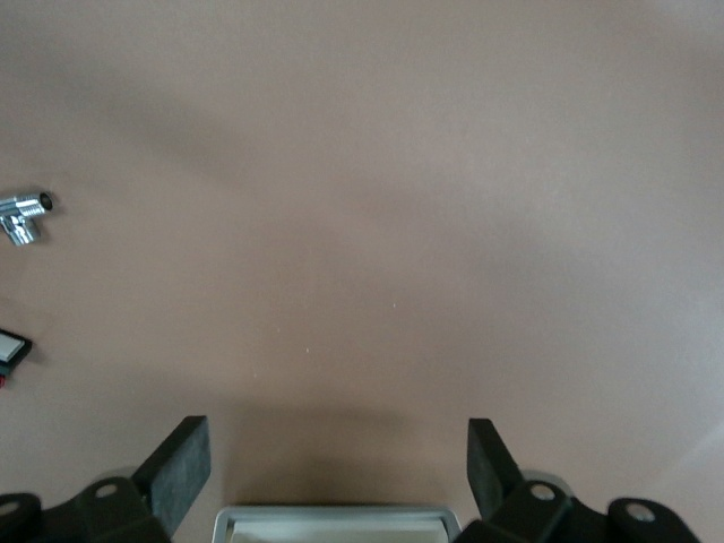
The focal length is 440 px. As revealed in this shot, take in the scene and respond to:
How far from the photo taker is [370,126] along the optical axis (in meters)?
0.351

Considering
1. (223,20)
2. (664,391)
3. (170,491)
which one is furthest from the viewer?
(664,391)

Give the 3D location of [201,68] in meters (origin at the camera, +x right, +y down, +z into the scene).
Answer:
(-0.121, -0.153, 0.321)

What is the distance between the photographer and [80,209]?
1.157 feet

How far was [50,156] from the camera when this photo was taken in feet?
1.097

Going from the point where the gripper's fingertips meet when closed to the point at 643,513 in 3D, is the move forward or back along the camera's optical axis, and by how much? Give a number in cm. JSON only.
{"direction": "back", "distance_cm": 6.9}

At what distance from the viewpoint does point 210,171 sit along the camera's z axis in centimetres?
35.2

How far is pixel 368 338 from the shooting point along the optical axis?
1.424 feet

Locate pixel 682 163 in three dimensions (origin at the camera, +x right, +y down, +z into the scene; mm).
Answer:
(287, -102, 393)

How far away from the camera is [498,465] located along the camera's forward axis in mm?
118

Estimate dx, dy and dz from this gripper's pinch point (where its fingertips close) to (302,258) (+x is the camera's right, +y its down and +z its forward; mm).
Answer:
(-46, -78, 227)

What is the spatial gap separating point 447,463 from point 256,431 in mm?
227

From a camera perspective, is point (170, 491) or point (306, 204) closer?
point (170, 491)

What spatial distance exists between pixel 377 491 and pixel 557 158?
0.418 meters

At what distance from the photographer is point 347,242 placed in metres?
0.390

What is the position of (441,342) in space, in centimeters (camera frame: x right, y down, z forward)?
(7.7, 6.7, 44.6)

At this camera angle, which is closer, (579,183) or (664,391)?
(579,183)

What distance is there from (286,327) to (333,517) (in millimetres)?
254

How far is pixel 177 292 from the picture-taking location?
392 millimetres

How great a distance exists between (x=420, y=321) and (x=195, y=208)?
0.756 ft

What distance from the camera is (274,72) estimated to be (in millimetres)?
328

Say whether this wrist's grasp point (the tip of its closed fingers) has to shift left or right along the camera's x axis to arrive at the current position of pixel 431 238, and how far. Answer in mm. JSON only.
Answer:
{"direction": "right", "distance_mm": 70}

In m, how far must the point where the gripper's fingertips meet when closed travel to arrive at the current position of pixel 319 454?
0.356

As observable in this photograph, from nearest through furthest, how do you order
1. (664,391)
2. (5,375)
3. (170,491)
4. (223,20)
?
(170,491) → (223,20) → (5,375) → (664,391)

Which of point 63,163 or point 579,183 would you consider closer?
point 63,163

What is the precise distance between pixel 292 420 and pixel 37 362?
0.809ft

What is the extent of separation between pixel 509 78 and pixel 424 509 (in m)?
0.488
